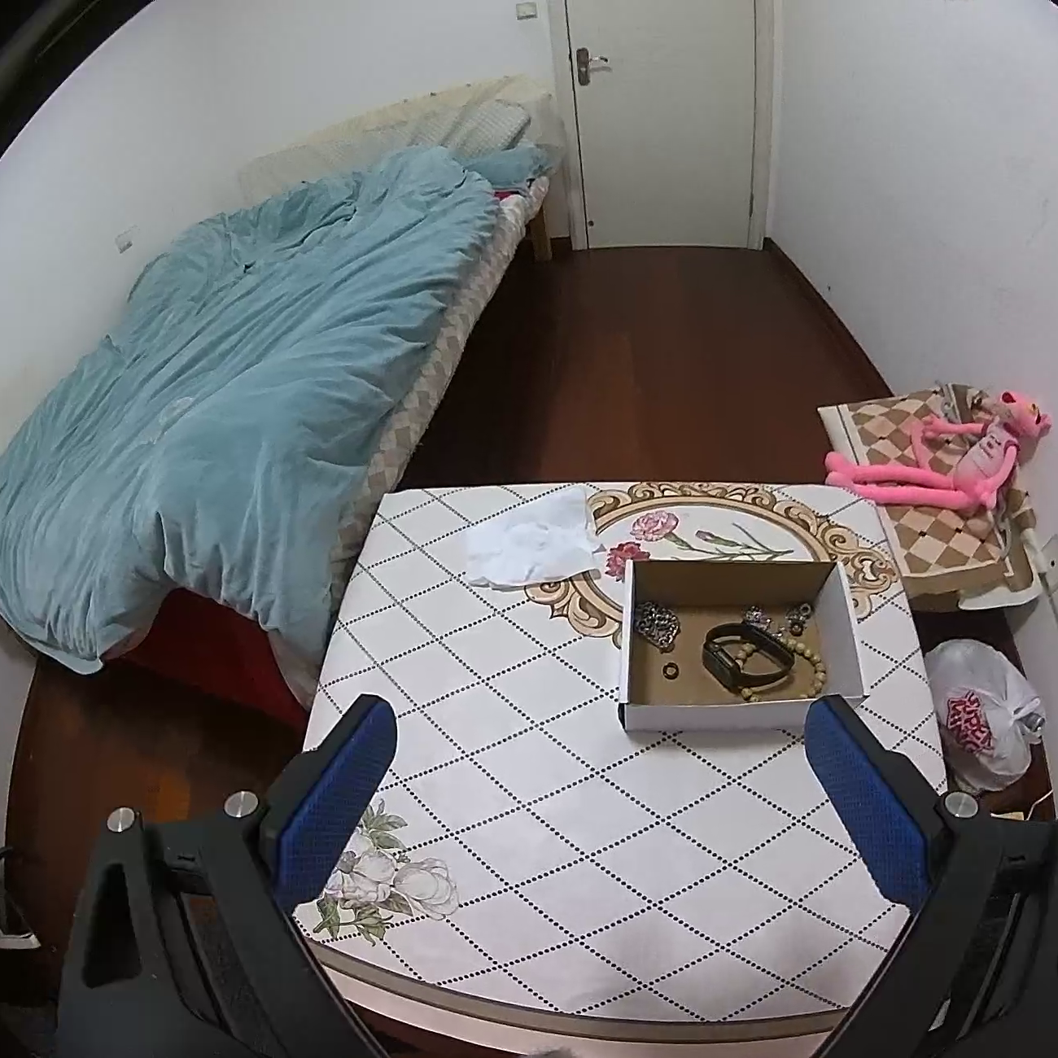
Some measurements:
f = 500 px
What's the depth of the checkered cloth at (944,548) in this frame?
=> 72.6cm
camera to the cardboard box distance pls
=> 42.6cm
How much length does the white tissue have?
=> 13.1cm
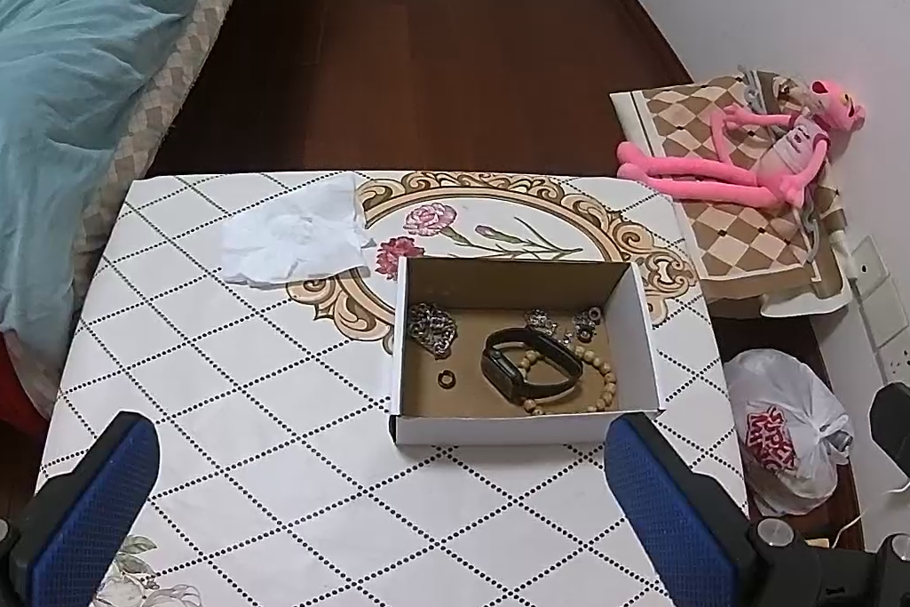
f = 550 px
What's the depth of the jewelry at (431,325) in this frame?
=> 42.8cm
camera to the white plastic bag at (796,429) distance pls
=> 59.8cm
